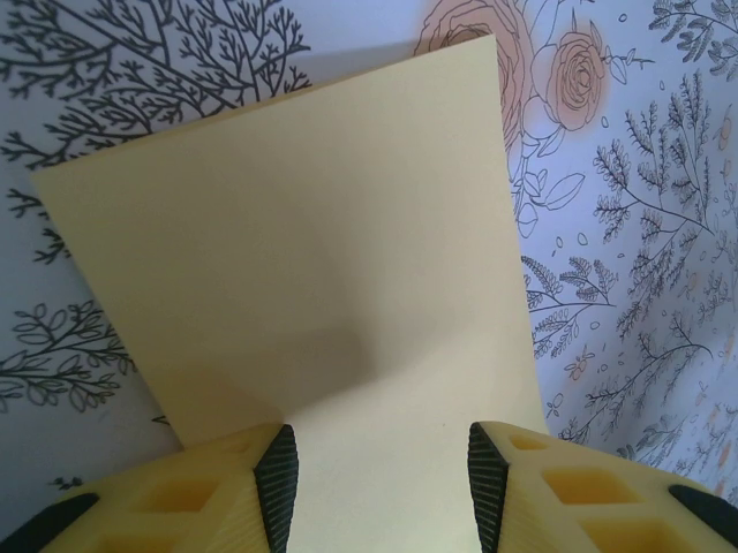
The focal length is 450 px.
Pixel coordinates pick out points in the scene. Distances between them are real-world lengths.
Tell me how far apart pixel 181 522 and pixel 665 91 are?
7.51 inches

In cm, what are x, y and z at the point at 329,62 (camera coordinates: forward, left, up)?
(8.2, 0.8, 4.0)

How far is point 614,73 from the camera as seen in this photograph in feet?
0.45

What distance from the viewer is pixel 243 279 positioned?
80 mm

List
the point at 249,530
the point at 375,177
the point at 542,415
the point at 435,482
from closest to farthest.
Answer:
the point at 249,530, the point at 375,177, the point at 435,482, the point at 542,415

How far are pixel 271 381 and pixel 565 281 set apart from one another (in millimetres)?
102

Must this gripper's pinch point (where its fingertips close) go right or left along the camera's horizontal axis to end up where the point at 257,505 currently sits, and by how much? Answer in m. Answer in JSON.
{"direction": "left", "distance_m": 0.020}

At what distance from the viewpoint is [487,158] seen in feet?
0.36

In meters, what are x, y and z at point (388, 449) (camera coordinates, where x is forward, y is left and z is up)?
(0.113, -0.004, -0.043)

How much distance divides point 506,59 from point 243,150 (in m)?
0.07

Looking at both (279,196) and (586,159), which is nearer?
(279,196)

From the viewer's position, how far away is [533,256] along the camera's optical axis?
13.2 cm

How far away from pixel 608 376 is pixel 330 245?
0.14 metres

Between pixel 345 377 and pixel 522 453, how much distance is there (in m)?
0.04

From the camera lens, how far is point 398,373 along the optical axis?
0.356ft

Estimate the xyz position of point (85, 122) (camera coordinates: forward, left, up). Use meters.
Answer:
(0.063, 0.041, 0.022)

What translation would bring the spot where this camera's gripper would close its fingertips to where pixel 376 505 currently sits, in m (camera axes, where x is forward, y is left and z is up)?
(0.021, 0.001, -0.024)

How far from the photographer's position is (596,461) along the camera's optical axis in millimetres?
70

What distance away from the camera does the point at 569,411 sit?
16.6cm

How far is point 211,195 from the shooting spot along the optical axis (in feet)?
0.24

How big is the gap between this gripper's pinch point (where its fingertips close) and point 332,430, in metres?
0.01

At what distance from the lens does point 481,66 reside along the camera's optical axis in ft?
0.34

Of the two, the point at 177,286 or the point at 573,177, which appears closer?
the point at 177,286

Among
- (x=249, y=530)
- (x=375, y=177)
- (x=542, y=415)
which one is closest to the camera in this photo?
(x=249, y=530)

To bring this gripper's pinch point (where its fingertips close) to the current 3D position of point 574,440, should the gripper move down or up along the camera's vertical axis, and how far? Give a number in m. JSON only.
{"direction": "down", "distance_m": 0.030}

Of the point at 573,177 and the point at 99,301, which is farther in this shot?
the point at 573,177
